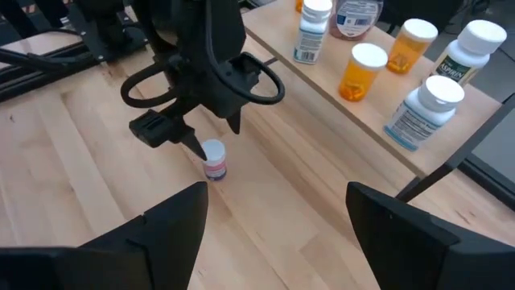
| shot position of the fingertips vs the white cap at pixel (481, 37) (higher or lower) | lower |
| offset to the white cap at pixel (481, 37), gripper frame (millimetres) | 257 to the right, 69 up, 237 forward |
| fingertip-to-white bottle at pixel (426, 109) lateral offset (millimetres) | 174 to the right |
